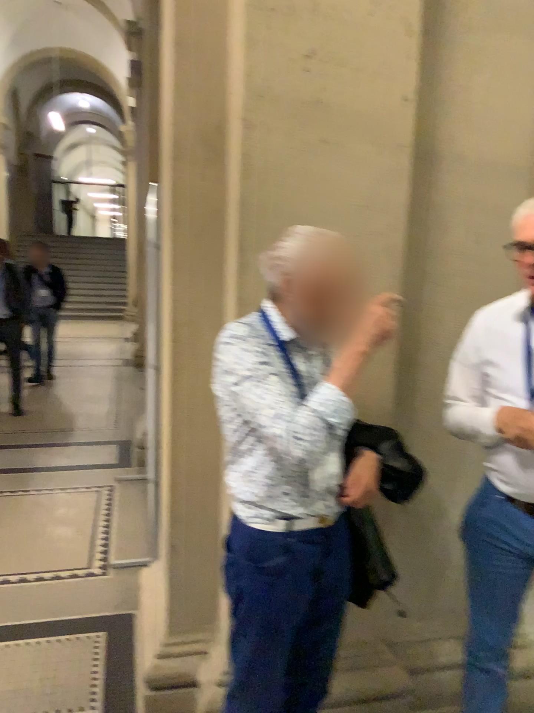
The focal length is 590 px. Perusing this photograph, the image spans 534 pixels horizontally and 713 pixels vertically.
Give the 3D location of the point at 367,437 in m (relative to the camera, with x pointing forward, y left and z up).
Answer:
(1.61, -0.27, -0.23)

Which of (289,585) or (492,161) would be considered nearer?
(289,585)

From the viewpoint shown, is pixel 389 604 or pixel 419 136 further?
pixel 389 604

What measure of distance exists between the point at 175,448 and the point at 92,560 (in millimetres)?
1424

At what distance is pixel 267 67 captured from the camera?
167 centimetres

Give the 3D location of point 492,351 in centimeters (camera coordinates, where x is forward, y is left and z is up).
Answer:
(161, -61, 1)

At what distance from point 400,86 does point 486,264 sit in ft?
2.17

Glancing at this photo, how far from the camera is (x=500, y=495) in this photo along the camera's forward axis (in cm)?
158

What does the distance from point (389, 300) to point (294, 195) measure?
1.85ft

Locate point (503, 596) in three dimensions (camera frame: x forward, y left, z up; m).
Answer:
(1.65, -0.66, -0.67)

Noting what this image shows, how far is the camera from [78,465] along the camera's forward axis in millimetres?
4492

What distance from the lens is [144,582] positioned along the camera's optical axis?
246 cm

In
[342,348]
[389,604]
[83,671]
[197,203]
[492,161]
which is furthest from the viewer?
[83,671]

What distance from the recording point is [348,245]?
1803mm

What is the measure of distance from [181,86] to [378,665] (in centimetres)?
200

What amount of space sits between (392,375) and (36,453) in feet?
11.7

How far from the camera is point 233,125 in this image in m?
1.69

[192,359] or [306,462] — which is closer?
[306,462]

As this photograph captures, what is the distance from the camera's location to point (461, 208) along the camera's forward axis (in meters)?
1.99

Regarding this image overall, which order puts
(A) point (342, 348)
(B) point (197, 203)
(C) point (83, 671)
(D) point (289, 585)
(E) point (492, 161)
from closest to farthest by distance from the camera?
1. (A) point (342, 348)
2. (D) point (289, 585)
3. (B) point (197, 203)
4. (E) point (492, 161)
5. (C) point (83, 671)

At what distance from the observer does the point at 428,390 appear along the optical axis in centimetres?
206

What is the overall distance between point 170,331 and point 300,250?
807 millimetres

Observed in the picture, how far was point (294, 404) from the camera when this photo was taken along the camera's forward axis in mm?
1338
